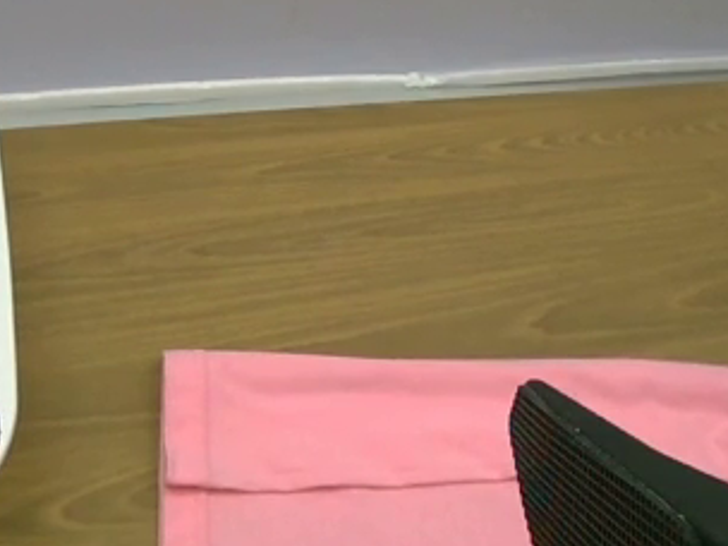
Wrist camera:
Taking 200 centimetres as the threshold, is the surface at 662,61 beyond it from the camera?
No
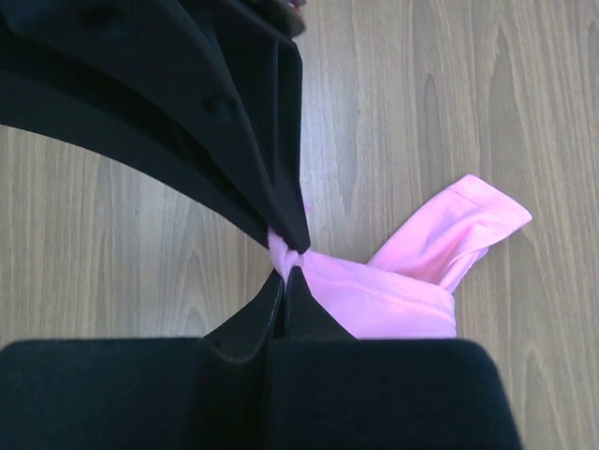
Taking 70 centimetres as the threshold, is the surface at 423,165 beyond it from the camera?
No
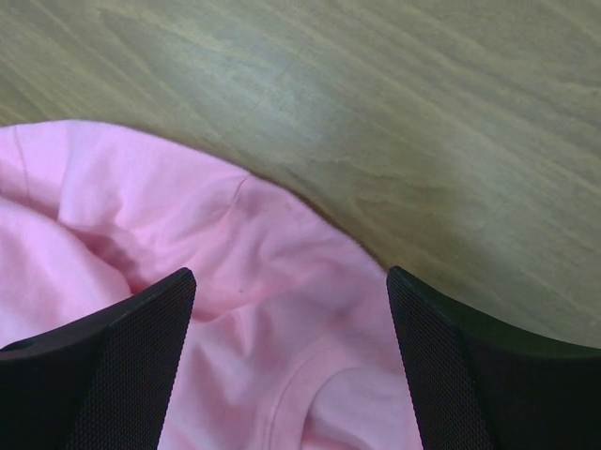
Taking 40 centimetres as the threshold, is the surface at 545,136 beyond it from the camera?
No
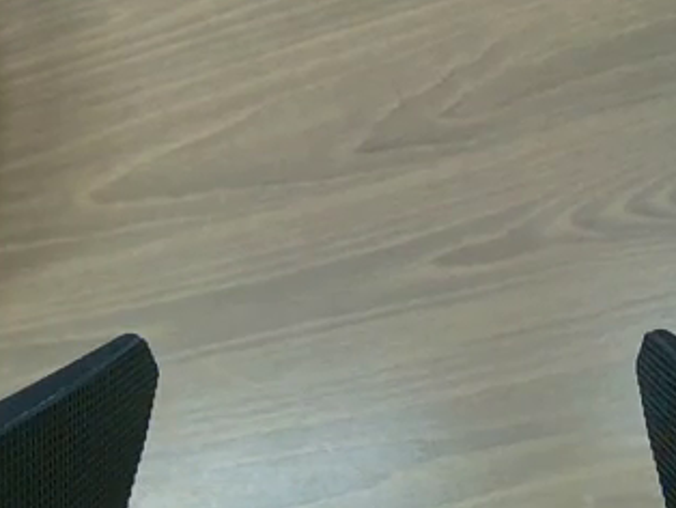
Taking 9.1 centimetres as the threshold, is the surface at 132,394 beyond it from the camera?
Yes
